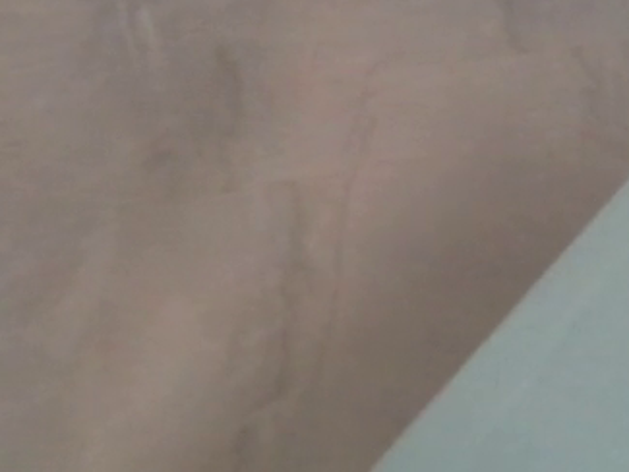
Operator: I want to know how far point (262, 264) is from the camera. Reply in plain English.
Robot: In camera coordinates, point (262, 264) has a depth of 248 mm.
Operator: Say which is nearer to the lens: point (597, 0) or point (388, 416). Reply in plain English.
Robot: Between point (597, 0) and point (388, 416), the one more in the foreground is point (388, 416).
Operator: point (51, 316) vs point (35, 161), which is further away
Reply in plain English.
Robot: As for point (51, 316) and point (35, 161), the farther away is point (35, 161).
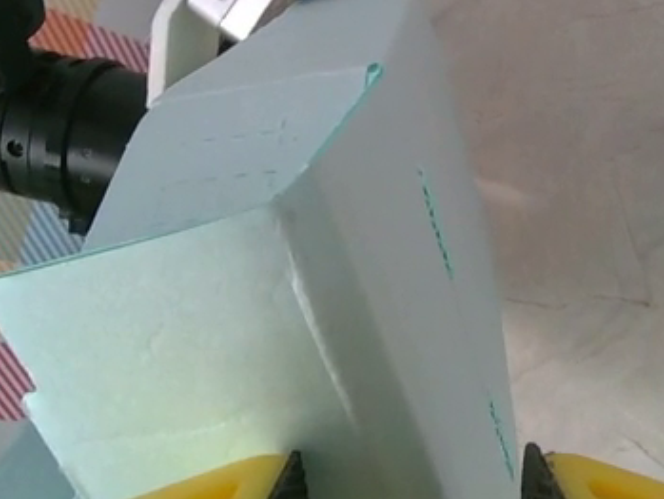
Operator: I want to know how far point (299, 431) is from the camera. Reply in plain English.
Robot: In camera coordinates, point (299, 431) has a depth of 88 mm.
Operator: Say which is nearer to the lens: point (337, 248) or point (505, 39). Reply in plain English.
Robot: Between point (337, 248) and point (505, 39), the one more in the foreground is point (337, 248).
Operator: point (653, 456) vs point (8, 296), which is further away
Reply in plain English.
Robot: As for point (653, 456) and point (8, 296), the farther away is point (653, 456).
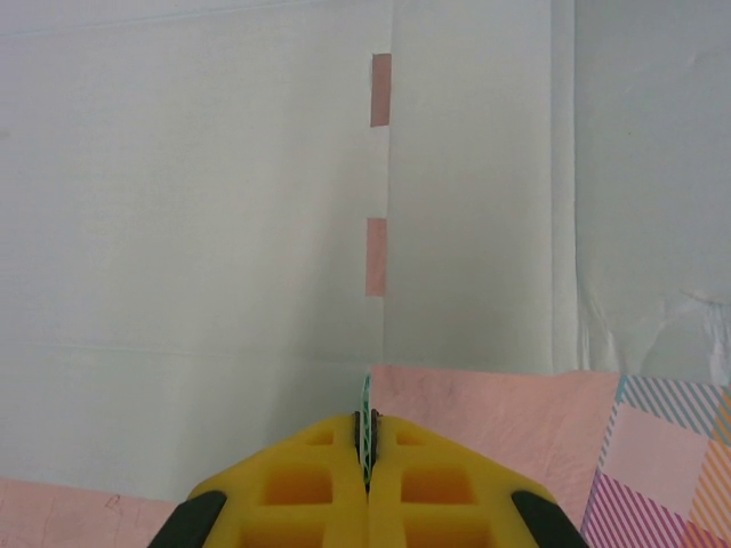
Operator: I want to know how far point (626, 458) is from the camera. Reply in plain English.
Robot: In camera coordinates, point (626, 458) has a depth of 505 mm.
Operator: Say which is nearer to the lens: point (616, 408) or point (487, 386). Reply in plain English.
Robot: Between point (616, 408) and point (487, 386), the one more in the foreground is point (487, 386).
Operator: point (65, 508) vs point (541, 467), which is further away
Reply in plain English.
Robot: As for point (65, 508) and point (541, 467), the farther away is point (541, 467).
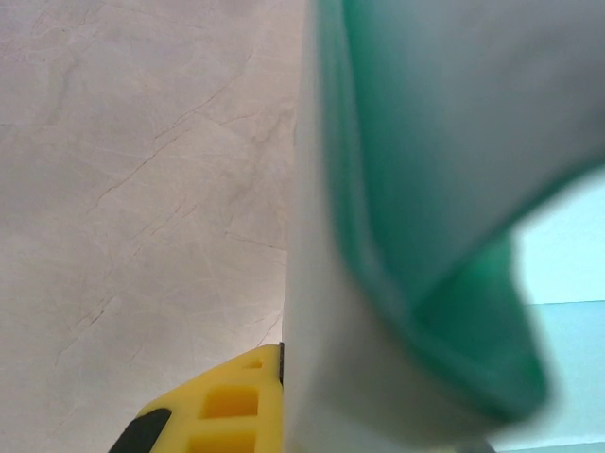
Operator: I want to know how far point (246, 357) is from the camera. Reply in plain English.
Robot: In camera coordinates, point (246, 357) has a depth of 82 mm.
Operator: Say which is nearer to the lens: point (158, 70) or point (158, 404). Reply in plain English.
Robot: Between point (158, 70) and point (158, 404), the one more in the foreground is point (158, 404).
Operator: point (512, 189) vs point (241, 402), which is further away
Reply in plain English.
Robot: As for point (512, 189) and point (241, 402), the farther away is point (512, 189).
